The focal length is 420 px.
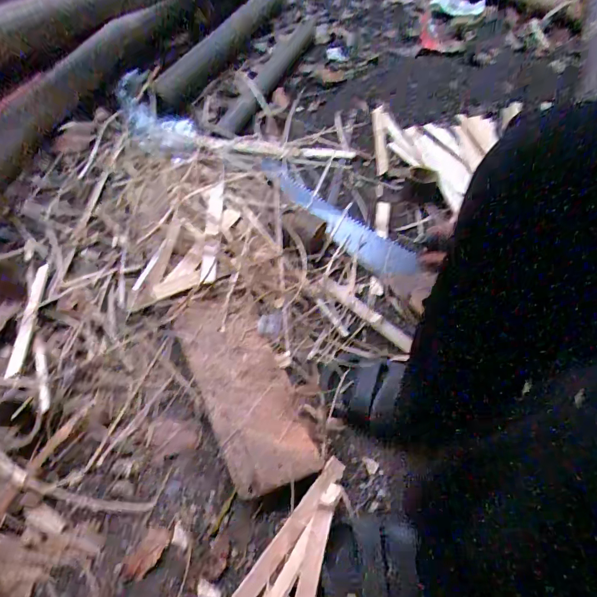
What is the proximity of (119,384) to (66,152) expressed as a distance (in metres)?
0.49

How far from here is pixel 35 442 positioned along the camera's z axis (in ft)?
1.81

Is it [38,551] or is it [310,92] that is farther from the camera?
[310,92]

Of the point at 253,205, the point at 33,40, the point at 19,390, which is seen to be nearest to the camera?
the point at 19,390

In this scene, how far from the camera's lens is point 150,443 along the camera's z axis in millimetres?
591

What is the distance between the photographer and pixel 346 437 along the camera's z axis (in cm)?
63.2

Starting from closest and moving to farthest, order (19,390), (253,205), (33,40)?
(19,390)
(253,205)
(33,40)

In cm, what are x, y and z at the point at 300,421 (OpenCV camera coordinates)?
(0.3, 17.8, 61.3)

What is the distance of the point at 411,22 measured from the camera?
1.31 meters

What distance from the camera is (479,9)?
1.30 m

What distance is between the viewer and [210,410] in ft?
1.91

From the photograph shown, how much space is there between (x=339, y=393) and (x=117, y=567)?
0.36 meters

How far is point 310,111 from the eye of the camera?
1.03m

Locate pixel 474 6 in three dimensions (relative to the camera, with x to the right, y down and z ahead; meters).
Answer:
(0.536, -0.890, 1.292)

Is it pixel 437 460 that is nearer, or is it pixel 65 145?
pixel 437 460

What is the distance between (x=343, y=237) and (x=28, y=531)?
639mm

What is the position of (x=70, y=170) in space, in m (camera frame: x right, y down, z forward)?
(-0.437, -0.246, 0.813)

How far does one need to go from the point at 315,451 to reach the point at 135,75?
0.79 metres

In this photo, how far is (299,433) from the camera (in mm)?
600

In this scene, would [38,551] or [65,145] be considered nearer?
[38,551]

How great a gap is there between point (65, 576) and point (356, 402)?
0.43 m

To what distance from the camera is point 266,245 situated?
2.340 ft

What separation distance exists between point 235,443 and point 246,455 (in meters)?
0.02
